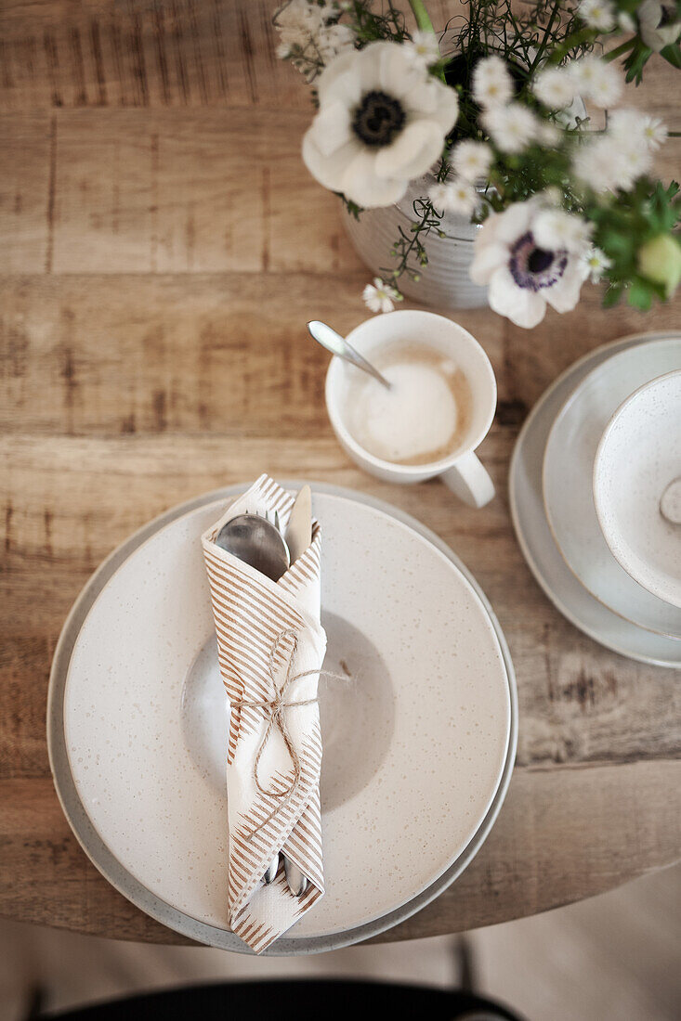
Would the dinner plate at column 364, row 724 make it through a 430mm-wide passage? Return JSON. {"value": true}
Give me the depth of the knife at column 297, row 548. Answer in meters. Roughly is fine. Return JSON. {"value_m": 0.54}
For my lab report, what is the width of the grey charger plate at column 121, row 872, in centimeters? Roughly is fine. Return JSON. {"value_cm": 28}
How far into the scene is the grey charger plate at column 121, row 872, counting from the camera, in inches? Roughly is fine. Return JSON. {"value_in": 22}
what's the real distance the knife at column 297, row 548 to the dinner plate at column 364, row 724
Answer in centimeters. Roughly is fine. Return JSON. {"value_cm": 12}
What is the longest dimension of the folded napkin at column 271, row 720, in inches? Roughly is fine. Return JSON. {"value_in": 10}
